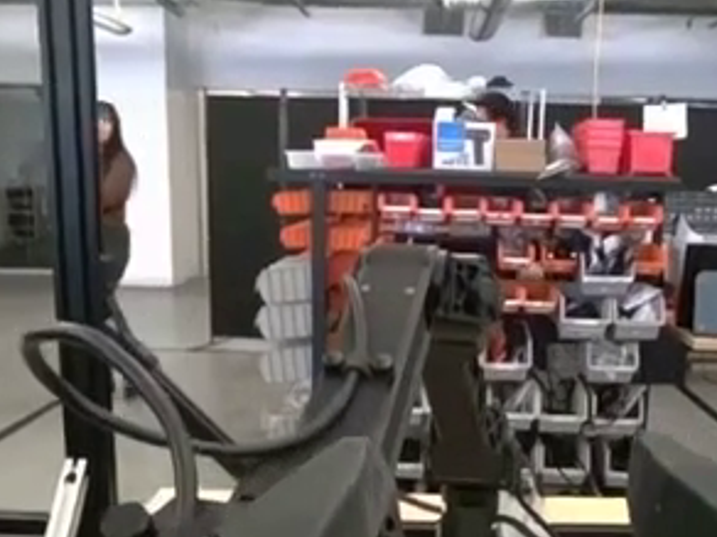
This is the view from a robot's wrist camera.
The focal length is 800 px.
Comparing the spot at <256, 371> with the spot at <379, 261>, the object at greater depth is the spot at <256, 371>.
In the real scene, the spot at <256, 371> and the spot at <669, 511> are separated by 14.0 feet, point to point.
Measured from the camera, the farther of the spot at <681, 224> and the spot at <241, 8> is the spot at <241, 8>.
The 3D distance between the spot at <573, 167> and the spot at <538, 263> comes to 1.0 feet.
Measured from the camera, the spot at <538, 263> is 7.5 feet away.
